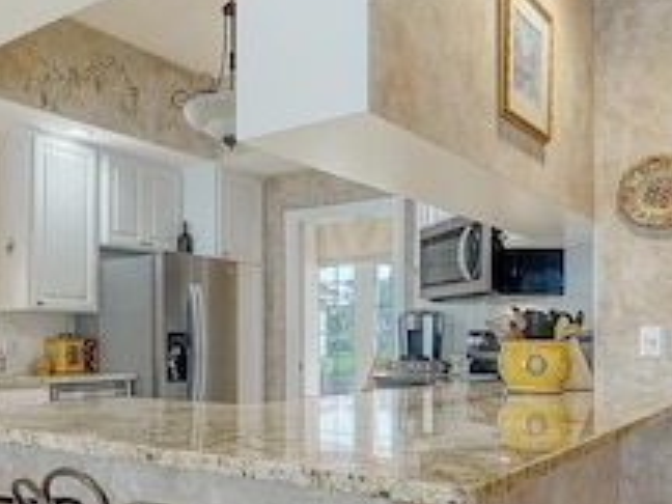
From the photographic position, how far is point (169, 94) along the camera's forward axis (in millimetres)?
5180

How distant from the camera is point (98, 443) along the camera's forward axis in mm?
1310

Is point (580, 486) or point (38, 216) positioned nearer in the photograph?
point (580, 486)

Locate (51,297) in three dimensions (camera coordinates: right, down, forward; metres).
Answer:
(-1.67, 0.25, 4.37)

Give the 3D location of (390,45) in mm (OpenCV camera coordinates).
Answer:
(84, -410, 1725)

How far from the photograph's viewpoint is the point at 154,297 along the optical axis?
4.71m

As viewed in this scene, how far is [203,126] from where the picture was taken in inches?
128

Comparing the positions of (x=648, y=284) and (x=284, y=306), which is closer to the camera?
(x=648, y=284)

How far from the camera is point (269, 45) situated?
5.70ft

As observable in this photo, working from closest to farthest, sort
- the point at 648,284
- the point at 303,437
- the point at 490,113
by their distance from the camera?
1. the point at 303,437
2. the point at 490,113
3. the point at 648,284

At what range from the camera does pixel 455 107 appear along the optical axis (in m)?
2.07

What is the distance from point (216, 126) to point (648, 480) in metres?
2.09

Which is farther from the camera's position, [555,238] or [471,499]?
[555,238]

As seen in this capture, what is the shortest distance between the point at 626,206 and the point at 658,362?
1.87 feet

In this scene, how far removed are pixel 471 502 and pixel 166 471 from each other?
2.76 ft

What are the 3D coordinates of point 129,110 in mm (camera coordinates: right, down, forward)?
(-1289, -867, 4779)

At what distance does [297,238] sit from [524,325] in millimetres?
3250

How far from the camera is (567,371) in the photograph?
9.43 ft

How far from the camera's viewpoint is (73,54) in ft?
14.5

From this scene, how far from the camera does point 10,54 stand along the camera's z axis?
397cm

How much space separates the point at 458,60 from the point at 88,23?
3.08 meters

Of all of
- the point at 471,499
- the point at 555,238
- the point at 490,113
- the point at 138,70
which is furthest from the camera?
the point at 138,70

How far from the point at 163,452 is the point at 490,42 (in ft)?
5.03
